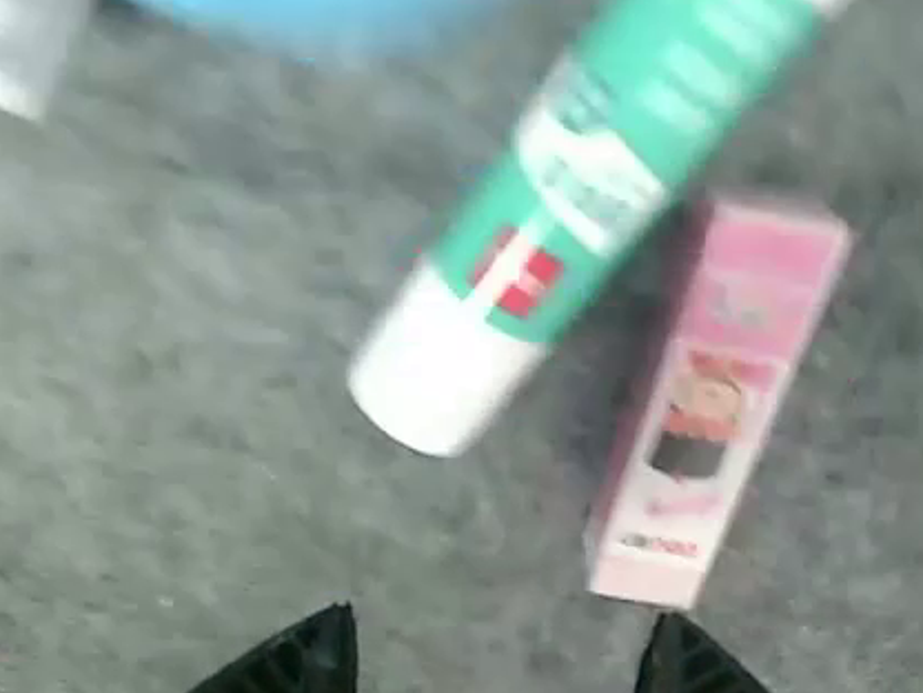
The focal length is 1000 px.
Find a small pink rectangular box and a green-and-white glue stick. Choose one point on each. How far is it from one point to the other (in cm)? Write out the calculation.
Small pink rectangular box: pixel (717, 396), depth ≈ 13.3 cm
Green-and-white glue stick: pixel (600, 154), depth ≈ 11.4 cm
Gap in the image plane ≈ 3.2 cm
Depth gap = 13.3 − 11.4 = 1.9 cm
Straight-line distance = √(gap in the image plane² + depth gap²) = √(3.2² + 1.9²) = 3.7 cm
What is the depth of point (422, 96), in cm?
13.0
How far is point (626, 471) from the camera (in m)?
0.14
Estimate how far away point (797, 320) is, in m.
0.13
